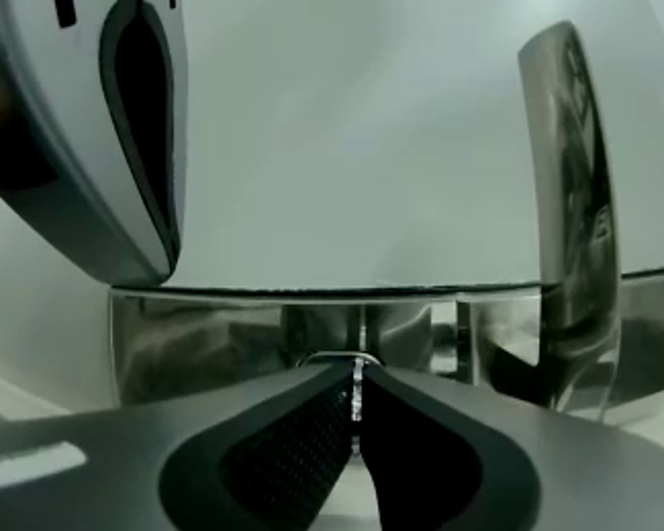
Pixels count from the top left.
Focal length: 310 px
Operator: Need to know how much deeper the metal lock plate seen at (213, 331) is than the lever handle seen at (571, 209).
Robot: 75 millimeters.
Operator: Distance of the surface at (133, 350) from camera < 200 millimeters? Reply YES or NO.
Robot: YES.
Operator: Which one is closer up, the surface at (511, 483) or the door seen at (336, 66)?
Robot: The surface at (511, 483).
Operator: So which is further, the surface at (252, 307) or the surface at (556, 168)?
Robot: The surface at (252, 307).
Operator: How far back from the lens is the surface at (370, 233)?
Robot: 147 millimeters.
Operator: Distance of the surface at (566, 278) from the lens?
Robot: 79 millimeters.
